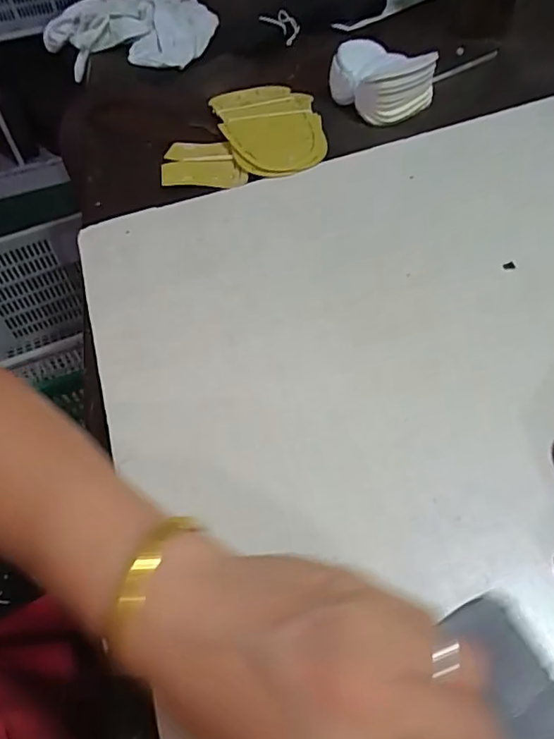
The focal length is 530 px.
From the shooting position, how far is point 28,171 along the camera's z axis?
77.18 inches

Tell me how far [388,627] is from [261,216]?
35.8 cm

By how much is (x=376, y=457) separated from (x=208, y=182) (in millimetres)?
331

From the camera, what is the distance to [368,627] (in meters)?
0.183

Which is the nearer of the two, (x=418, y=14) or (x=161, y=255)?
(x=161, y=255)

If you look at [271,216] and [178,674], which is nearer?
[178,674]

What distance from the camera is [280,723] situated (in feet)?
0.546

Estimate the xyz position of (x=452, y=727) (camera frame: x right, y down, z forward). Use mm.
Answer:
(59, 120, 178)

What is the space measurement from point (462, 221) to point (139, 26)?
1.939ft

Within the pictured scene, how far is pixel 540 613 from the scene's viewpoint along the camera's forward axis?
24.7 cm

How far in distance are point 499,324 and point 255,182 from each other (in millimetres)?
265

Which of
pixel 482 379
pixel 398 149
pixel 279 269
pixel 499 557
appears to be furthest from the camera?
pixel 398 149

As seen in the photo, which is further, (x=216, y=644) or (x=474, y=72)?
(x=474, y=72)

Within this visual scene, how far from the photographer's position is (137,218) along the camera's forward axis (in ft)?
1.568

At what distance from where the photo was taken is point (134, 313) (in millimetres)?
403

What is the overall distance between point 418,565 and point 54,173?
206.7 centimetres

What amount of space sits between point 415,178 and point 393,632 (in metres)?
0.410

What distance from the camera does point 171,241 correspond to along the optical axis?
0.458 metres

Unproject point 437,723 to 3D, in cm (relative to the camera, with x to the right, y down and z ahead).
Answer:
(5.3, 11.7, 17.6)

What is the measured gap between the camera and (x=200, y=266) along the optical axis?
433 mm

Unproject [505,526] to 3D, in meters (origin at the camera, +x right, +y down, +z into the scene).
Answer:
(0.118, 0.081, 0.276)

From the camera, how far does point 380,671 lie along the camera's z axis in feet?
0.570

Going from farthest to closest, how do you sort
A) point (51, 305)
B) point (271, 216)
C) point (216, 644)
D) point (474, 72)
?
point (51, 305), point (474, 72), point (271, 216), point (216, 644)
